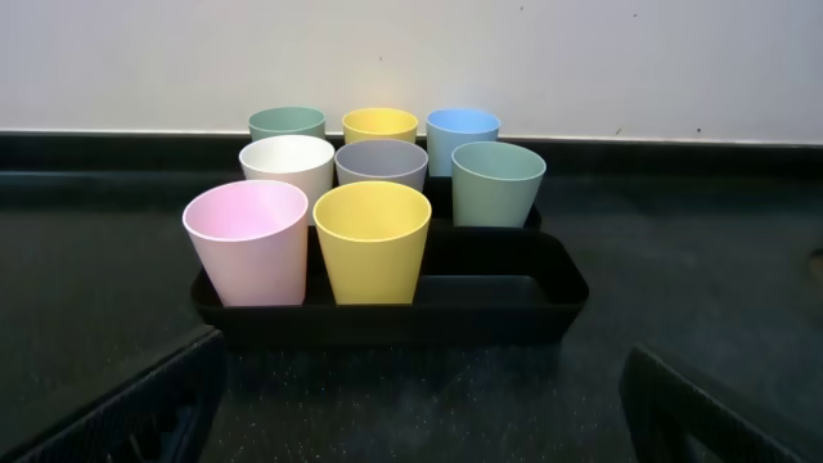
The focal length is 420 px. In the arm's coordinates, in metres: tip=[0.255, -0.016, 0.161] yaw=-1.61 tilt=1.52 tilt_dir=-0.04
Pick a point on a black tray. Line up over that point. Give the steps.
Black tray: at (502, 284)
Spot straight below the gripper: below the picture
Error right in the picture ~ 0.071 m
Error up in the picture ~ 0.211 m
Picture right, in the arm's axes = (cos(yaw), sin(yaw)) = (cos(-1.61), sin(-1.61)) = (-0.039, -0.999)
Picture up, in the arm's axes = (-sin(yaw), cos(yaw)) = (0.999, -0.039)
Move = error right * picture right + error up * picture up = 0.071 * (-0.039, -0.999) + 0.211 * (0.999, -0.039) = (0.208, -0.079) m
Goal = tip + move = (0.255, -0.016) + (0.208, -0.079) = (0.463, -0.095) m
Distance to move = sqrt(0.208**2 + (-0.079)**2) = 0.222 m
Lined up to begin with (within 0.02 m)? 0.222 >= 0.02, so no
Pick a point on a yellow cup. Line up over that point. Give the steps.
Yellow cup: at (373, 214)
Spot straight below the gripper: below the picture
Error right in the picture ~ -0.032 m
Error up in the picture ~ 0.196 m
Picture right, in the arm's axes = (cos(yaw), sin(yaw)) = (cos(-1.61), sin(-1.61)) = (-0.039, -0.999)
Picture up, in the arm's axes = (-sin(yaw), cos(yaw)) = (0.999, -0.039)
Move = error right * picture right + error up * picture up = -0.032 * (-0.039, -0.999) + 0.196 * (0.999, -0.039) = (0.197, 0.024) m
Goal = tip + move = (0.255, -0.016) + (0.197, 0.024) = (0.452, 0.008) m
Distance to move = sqrt(0.197**2 + 0.024**2) = 0.198 m
Lined up to begin with (within 0.02 m)? 0.198 >= 0.02, so no
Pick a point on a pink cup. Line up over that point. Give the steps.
Pink cup: at (244, 219)
Spot straight below the gripper: below the picture
Error right in the picture ~ -0.115 m
Error up in the picture ~ 0.172 m
Picture right, in the arm's axes = (cos(yaw), sin(yaw)) = (cos(-1.61), sin(-1.61)) = (-0.039, -0.999)
Picture up, in the arm's axes = (-sin(yaw), cos(yaw)) = (0.999, -0.039)
Move = error right * picture right + error up * picture up = -0.115 * (-0.039, -0.999) + 0.172 * (0.999, -0.039) = (0.176, 0.108) m
Goal = tip + move = (0.255, -0.016) + (0.176, 0.108) = (0.431, 0.092) m
Distance to move = sqrt(0.176**2 + 0.108**2) = 0.206 m
Lined up to begin with (within 0.02 m)? 0.206 >= 0.02, so no
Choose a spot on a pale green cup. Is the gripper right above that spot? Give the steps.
Pale green cup: at (509, 184)
Spot straight below the gripper: below the picture
Error right in the picture ~ 0.065 m
Error up in the picture ~ 0.222 m
Picture right, in the arm's axes = (cos(yaw), sin(yaw)) = (cos(-1.61), sin(-1.61)) = (-0.039, -0.999)
Picture up, in the arm's axes = (-sin(yaw), cos(yaw)) = (0.999, -0.039)
Move = error right * picture right + error up * picture up = 0.065 * (-0.039, -0.999) + 0.222 * (0.999, -0.039) = (0.219, -0.074) m
Goal = tip + move = (0.255, -0.016) + (0.219, -0.074) = (0.474, -0.090) m
Distance to move = sqrt(0.219**2 + (-0.074)**2) = 0.231 m
Lined up (within 0.02 m)? 0.231 >= 0.02, so no
